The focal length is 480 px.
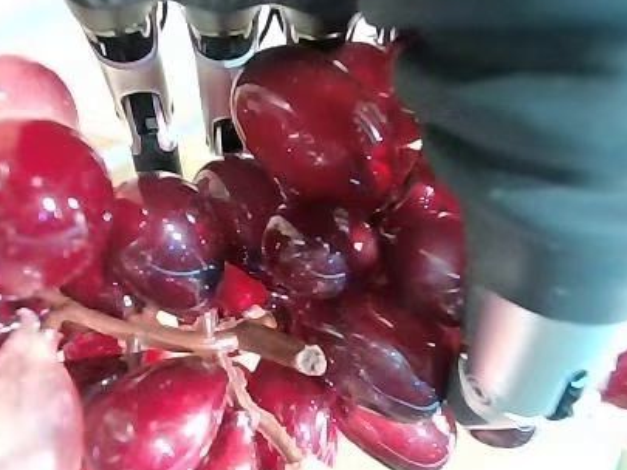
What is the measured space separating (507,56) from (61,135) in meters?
0.059

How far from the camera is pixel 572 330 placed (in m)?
0.064

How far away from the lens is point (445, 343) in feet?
0.291

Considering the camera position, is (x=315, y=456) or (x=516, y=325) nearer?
(x=516, y=325)

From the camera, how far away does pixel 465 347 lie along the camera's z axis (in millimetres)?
80

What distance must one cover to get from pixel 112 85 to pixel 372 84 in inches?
2.57

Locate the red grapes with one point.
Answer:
(171, 251)

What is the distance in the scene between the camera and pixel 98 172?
0.072m

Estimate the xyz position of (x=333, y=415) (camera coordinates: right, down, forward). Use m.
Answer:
(0.004, 0.039, 0.103)

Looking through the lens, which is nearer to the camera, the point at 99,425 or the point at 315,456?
the point at 99,425

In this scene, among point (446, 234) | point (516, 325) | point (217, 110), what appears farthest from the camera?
point (217, 110)

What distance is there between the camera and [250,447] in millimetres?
93

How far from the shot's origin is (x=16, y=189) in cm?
6.2

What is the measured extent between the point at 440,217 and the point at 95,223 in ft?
0.196

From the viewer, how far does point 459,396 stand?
8.5 centimetres

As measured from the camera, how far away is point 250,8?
0.291 ft

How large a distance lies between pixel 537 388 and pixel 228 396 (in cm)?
5.6

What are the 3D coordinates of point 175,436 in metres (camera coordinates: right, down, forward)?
(-0.022, 0.033, 0.076)
